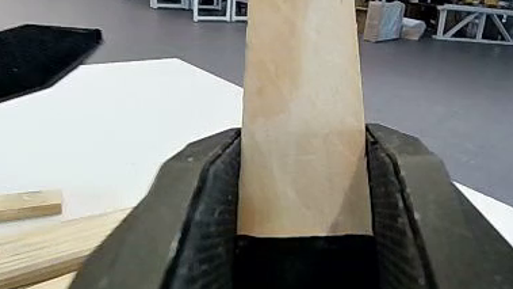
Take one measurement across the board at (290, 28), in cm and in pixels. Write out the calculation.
Actual span ≈ 2.7 cm
Edges: (248, 28), (355, 28)
Span in pixels = 355 - 248 = 107 px
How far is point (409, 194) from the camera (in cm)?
6.6
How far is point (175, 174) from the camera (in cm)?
7.4
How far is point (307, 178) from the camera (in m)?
0.091
